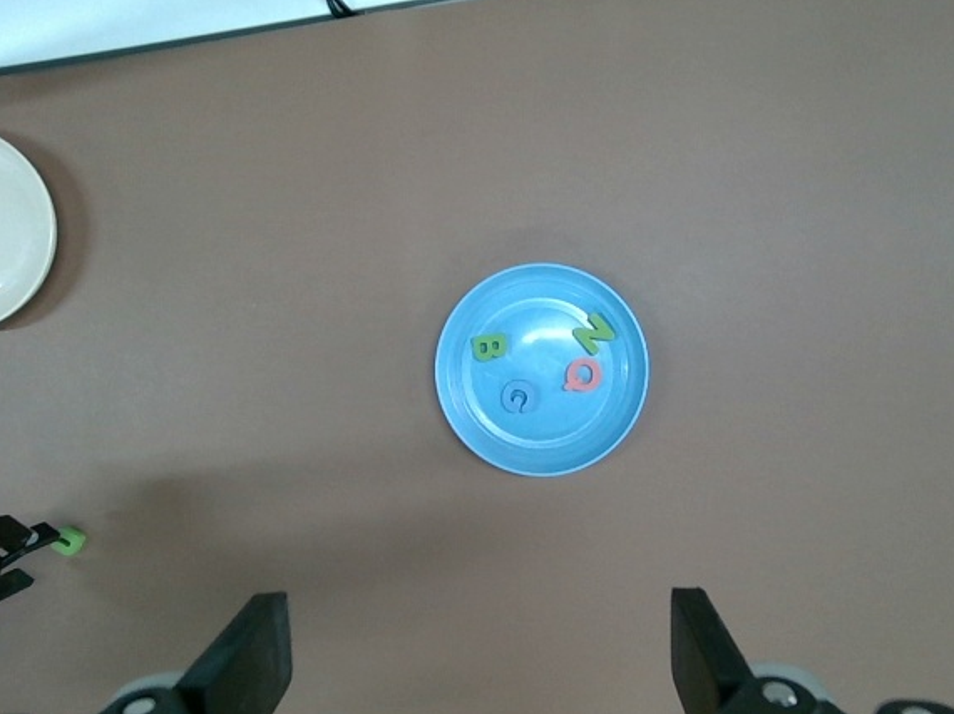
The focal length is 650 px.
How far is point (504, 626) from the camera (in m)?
0.628
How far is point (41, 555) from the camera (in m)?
0.638
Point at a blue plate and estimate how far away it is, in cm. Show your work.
Location: (543, 355)
Edges: (435, 370), (648, 370)
Apparent size = 648 - 435 = 213 px
Physical size: about 19.7 cm
Distance = focal length * physical size / apparent size = 650 * 19.7 / 213 = 60.1 cm
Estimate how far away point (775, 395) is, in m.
0.621
